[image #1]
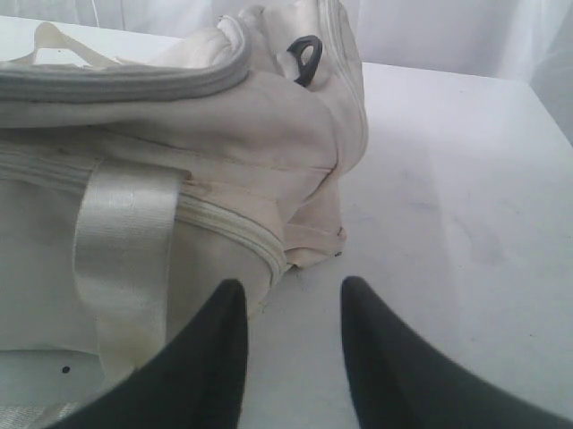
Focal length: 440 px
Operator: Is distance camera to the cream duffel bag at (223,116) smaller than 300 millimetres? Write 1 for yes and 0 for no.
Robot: 1
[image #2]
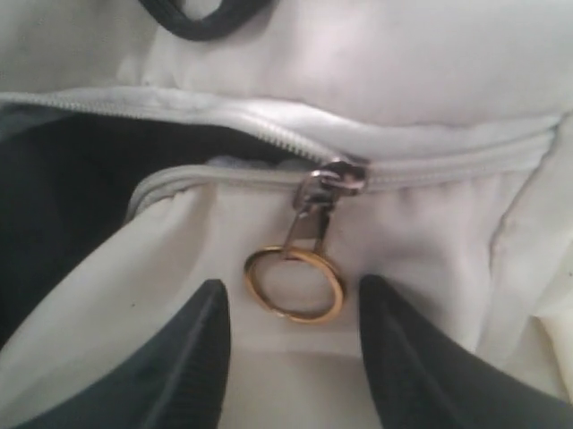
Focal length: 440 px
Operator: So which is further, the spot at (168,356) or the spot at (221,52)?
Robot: Probably the spot at (221,52).
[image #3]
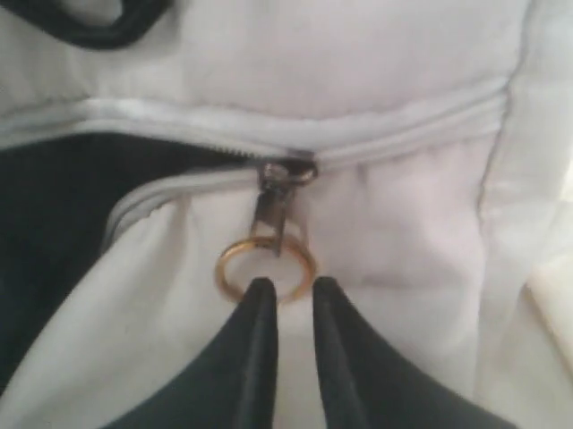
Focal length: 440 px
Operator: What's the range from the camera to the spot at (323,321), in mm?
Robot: That's 95 millimetres.
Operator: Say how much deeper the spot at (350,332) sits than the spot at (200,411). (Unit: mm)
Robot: The spot at (350,332) sits 24 millimetres further back.
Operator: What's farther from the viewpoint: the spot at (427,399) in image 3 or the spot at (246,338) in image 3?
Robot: Looks like the spot at (246,338) in image 3.
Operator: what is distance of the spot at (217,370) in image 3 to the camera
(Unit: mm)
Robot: The camera is 76 millimetres from the spot at (217,370) in image 3.
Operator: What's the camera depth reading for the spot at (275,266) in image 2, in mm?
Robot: 125 millimetres from the camera.
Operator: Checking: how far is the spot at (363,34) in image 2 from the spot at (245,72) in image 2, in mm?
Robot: Close to 30 millimetres.
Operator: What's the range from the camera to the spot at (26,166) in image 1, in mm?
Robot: It's 162 millimetres away.
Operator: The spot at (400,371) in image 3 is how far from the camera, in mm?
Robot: It's 74 millimetres away.
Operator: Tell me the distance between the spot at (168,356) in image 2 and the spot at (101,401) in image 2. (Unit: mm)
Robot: Around 16 millimetres.
